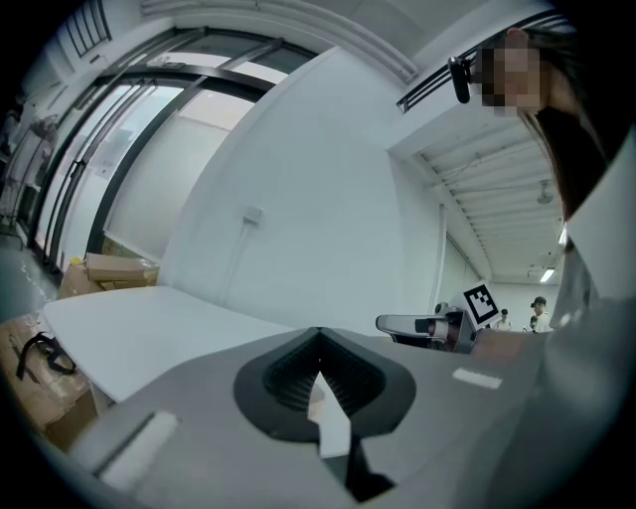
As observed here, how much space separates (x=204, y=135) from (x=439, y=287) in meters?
2.871

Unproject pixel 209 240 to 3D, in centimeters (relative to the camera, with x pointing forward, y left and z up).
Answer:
(68.7, 56.3, 7.1)

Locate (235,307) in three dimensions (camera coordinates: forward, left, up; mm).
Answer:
(715, 434, -288)

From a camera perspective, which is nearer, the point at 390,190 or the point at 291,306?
the point at 291,306

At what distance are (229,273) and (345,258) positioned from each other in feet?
2.310

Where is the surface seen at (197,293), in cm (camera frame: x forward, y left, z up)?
(64.4, 61.9, -20.8)

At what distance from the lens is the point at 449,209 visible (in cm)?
165.0

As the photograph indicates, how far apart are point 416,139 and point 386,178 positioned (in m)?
0.499

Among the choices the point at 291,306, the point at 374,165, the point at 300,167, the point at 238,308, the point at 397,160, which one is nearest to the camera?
the point at 238,308

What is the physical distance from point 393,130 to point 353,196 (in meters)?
1.095

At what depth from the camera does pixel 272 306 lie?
790 mm

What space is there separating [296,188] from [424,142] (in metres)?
1.288

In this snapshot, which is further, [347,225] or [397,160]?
[397,160]

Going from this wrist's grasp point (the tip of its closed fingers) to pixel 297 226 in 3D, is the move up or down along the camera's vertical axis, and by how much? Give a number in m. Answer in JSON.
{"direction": "up", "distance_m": 0.217}

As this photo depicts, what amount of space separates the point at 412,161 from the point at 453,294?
2.183 metres

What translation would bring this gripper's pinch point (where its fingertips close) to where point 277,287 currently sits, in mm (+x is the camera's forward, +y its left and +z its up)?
(698, 225, -137)

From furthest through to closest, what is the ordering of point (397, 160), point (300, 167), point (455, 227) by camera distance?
1. point (455, 227)
2. point (397, 160)
3. point (300, 167)

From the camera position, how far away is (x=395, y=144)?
1179 mm

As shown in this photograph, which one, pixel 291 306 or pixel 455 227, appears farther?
pixel 455 227

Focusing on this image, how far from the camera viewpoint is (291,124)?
89.4cm

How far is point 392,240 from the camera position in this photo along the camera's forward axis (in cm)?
116.9

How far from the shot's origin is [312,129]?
95.6 centimetres

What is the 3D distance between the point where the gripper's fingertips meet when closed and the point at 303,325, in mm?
832

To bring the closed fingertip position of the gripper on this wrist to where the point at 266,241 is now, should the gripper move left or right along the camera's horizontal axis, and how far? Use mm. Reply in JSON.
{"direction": "left", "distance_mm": 284}

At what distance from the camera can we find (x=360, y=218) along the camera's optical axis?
1.053m

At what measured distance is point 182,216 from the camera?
24.36 inches

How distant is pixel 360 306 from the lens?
1005 millimetres
